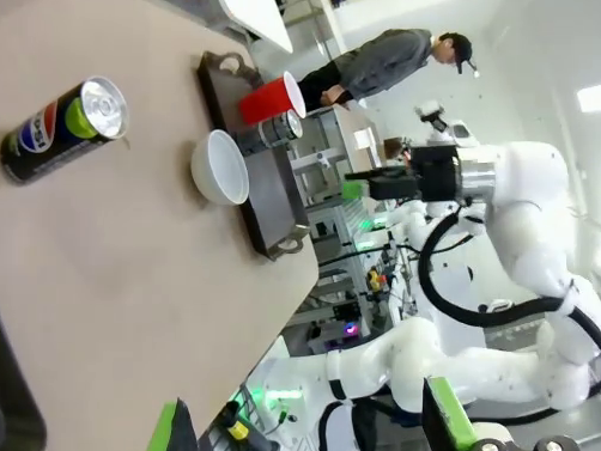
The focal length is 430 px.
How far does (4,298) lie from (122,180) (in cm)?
25.9

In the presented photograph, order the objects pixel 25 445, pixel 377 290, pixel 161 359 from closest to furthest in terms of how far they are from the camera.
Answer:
pixel 25 445, pixel 161 359, pixel 377 290

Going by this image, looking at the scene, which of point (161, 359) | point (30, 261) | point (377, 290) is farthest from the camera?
point (377, 290)

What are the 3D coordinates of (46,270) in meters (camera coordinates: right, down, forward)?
(-0.238, 0.042, 0.358)

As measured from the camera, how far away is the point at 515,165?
545 mm

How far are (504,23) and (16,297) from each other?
485.7cm

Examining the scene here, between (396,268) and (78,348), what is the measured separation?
278.9 centimetres

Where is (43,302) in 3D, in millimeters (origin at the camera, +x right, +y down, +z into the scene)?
(-234, 69, 345)

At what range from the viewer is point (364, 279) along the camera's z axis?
9.422 feet

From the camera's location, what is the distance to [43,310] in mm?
343

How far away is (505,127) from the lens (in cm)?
420.2

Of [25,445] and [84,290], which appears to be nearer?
[25,445]

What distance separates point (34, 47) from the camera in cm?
38.6

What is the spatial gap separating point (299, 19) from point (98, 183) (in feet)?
11.946

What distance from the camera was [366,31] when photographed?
393.4cm

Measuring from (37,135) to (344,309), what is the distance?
287.2 centimetres

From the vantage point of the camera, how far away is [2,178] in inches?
12.63

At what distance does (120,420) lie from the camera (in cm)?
40.6

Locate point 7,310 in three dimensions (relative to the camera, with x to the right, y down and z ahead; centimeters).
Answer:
(-24.2, 7.0, 29.8)

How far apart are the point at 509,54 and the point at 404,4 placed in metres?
1.316

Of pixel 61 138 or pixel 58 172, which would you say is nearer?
pixel 61 138

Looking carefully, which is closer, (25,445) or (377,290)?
(25,445)

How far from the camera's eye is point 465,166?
0.557 m
